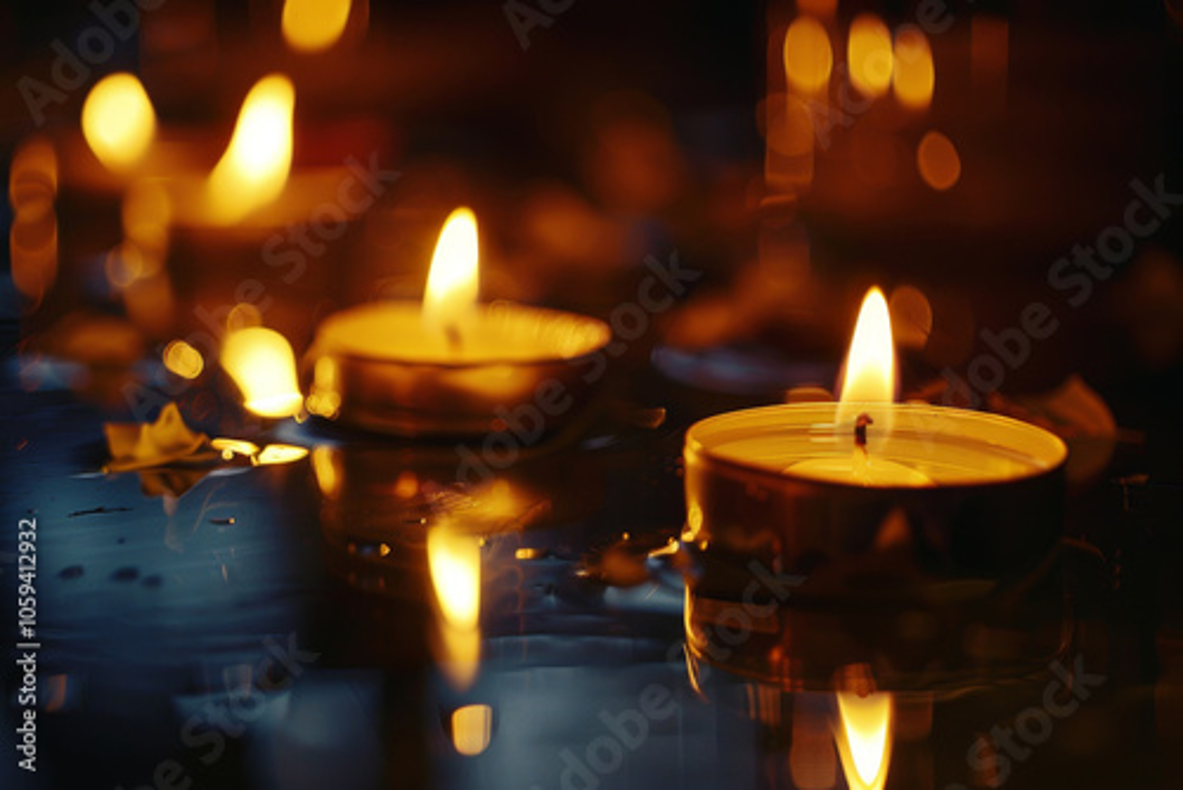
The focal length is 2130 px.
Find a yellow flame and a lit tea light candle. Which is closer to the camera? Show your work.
Yellow flame: pixel (254, 152), depth ≈ 37.4 cm
Lit tea light candle: pixel (867, 495), depth ≈ 20.7 cm
Depths: 20.7 < 37.4
Answer: lit tea light candle
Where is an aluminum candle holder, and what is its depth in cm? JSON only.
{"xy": [460, 379], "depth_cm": 26.6}
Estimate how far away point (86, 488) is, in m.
0.258
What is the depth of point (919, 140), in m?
0.471
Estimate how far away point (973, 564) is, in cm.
21.2
